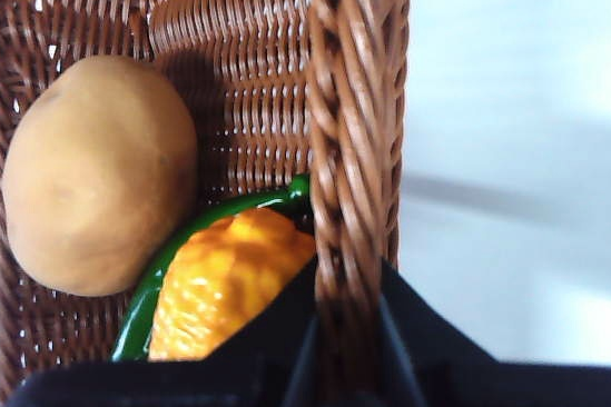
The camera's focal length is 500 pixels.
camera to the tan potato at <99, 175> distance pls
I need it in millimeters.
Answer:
Estimated at 166 mm.
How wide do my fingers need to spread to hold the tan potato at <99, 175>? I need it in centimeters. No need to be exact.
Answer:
I'd estimate 8 cm.
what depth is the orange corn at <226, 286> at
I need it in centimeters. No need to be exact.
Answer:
Estimated at 14 cm.
